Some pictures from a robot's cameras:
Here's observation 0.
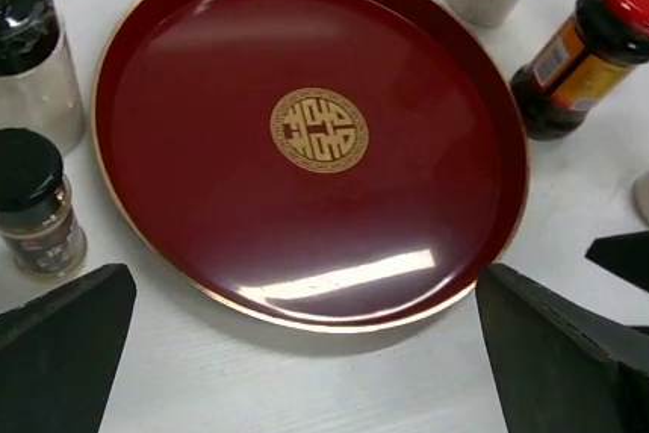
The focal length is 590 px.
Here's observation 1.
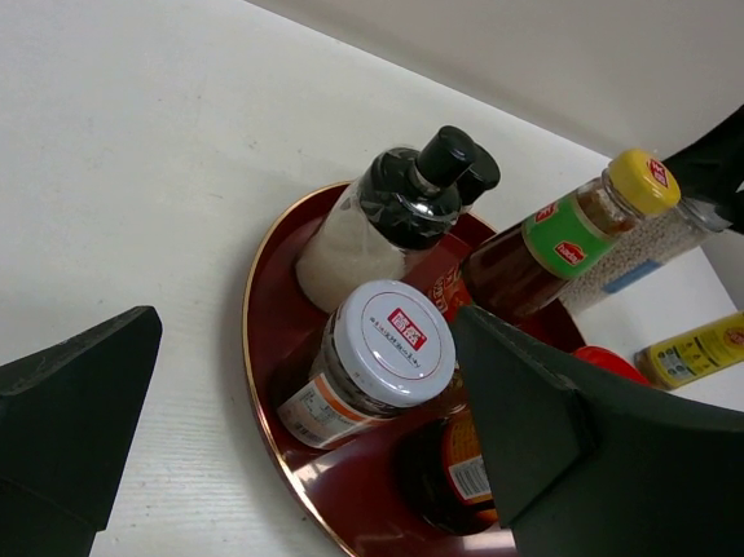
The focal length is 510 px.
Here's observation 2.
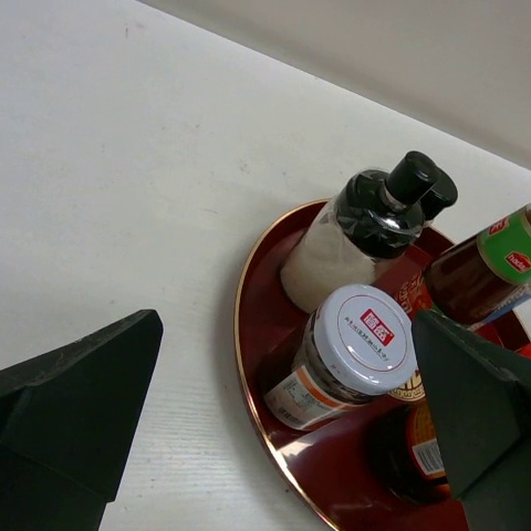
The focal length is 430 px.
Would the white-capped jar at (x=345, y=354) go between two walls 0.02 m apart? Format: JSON {"answer": false}
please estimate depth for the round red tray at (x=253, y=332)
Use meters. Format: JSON {"answer_m": 0.312}
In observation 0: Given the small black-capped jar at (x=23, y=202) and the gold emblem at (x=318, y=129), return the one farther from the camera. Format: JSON {"answer": "gold emblem"}
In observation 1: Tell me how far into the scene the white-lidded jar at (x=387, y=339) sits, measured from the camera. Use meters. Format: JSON {"answer_m": 0.230}
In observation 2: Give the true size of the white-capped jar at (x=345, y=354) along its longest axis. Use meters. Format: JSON {"answer_m": 0.105}
